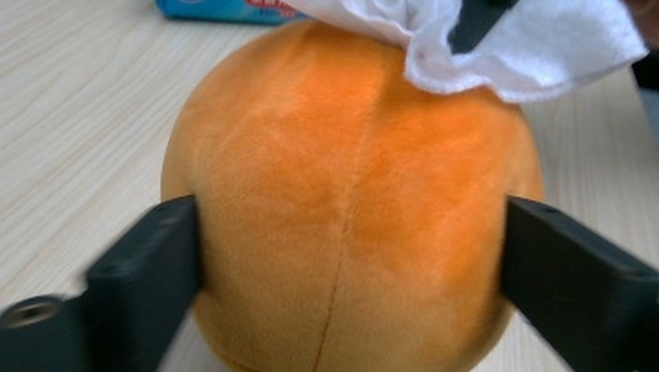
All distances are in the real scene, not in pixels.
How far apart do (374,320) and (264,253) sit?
0.078 ft

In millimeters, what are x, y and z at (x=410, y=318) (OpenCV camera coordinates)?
(15, 24, 72)

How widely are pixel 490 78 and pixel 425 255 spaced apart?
0.175 feet

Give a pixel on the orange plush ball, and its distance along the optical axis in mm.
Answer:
[347,219], 72 mm

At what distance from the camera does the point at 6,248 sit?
160 millimetres

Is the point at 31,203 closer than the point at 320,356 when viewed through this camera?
No

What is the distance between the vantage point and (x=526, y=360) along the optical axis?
155mm

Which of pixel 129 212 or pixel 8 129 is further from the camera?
pixel 8 129

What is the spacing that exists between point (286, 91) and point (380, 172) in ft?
0.085

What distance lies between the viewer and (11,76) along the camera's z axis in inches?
9.22

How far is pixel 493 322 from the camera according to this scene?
86mm

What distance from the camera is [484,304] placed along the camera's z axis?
0.081 meters

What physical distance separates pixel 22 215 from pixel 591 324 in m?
0.212

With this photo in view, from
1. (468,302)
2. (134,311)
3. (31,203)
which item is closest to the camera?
(134,311)

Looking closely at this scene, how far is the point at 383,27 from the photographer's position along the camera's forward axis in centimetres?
8.2

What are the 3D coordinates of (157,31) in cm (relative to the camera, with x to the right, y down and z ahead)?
(-12.8, -11.5, 28.6)

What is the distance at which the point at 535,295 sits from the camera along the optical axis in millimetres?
78

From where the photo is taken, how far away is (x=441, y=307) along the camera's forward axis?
2.92 inches
